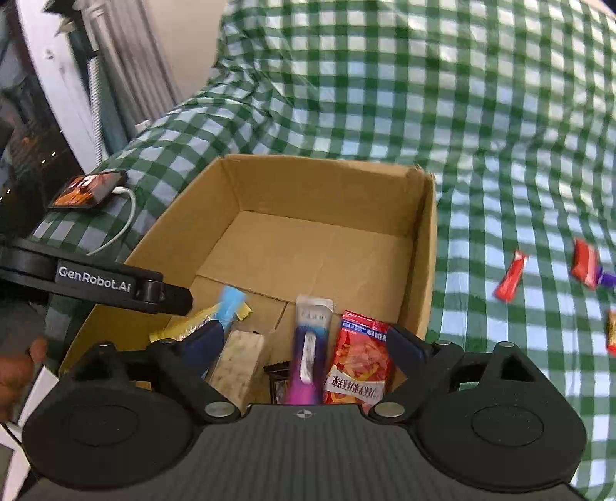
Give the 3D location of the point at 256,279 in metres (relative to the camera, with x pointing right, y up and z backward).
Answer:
(-0.059, -0.026, -0.352)

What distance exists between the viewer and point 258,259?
372 millimetres

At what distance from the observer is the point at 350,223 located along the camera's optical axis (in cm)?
38.1

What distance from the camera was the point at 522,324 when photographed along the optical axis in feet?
0.885

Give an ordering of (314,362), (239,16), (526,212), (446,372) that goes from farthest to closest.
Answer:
(239,16) > (526,212) > (314,362) > (446,372)

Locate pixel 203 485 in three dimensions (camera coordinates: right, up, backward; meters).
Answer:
(-0.017, -0.037, -0.034)

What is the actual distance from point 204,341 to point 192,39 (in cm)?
100.7

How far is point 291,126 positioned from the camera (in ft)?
1.880

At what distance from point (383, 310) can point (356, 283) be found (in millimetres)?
48

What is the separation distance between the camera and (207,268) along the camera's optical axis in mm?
374

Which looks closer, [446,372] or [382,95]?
[446,372]

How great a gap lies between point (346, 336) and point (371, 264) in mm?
108

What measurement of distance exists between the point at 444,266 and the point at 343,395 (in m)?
0.225

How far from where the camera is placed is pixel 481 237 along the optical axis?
364 mm

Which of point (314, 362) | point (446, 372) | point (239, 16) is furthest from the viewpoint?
point (239, 16)

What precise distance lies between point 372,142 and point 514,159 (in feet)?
0.988

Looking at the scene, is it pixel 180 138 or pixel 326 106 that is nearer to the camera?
pixel 180 138

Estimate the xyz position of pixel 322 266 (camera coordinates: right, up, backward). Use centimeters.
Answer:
(2.2, -1.0, -35.2)

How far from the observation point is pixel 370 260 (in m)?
0.346

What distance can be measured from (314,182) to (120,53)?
80.9 centimetres

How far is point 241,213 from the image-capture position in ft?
1.435

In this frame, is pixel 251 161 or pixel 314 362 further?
pixel 251 161

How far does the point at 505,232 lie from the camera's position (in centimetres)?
36.3
